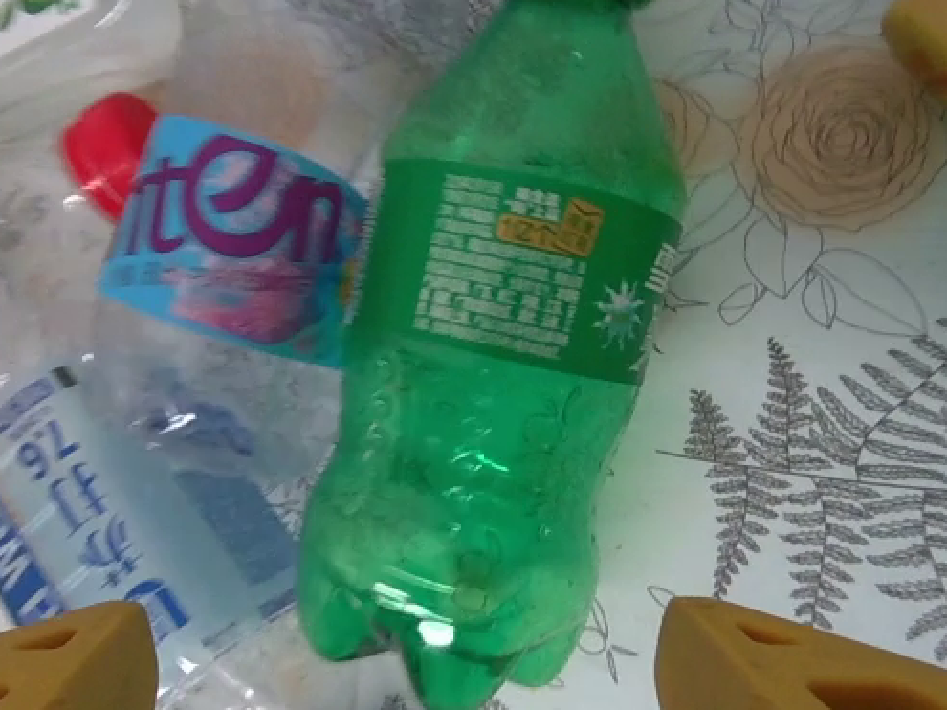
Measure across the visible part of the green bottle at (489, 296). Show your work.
Real span ≈ 5.1 cm
Edge pixels: (368, 270), (647, 330)
Span in pixels = √((647 − 368)² + (330 − 270)²) = 285 px
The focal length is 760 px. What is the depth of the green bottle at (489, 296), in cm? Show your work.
Depth = focal length × real span / span in pixels = 760 × 5.1 / 285 = 13.6 cm
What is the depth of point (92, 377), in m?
0.18
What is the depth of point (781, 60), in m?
0.16
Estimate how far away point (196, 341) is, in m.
0.14
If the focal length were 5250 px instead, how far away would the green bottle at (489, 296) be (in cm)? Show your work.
Depth = focal length × real span / span in pixels = 5250 × 5.1 / 285 = 93.9 cm
